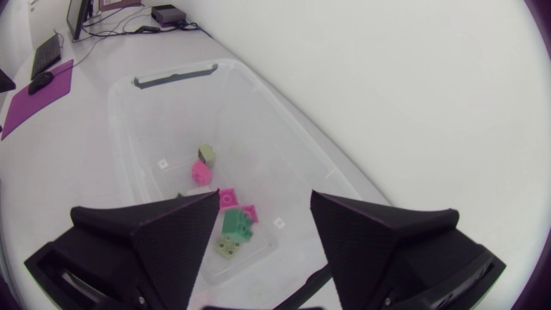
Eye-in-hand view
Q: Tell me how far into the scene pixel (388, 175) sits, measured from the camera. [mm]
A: ~422 mm.
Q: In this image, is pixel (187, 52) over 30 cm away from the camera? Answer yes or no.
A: Yes.
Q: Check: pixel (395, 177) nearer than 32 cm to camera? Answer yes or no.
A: No.
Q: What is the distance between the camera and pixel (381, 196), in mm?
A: ~432 mm.
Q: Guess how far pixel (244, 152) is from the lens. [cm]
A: ~30.4 cm.
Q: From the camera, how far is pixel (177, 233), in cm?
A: ~6.3 cm.
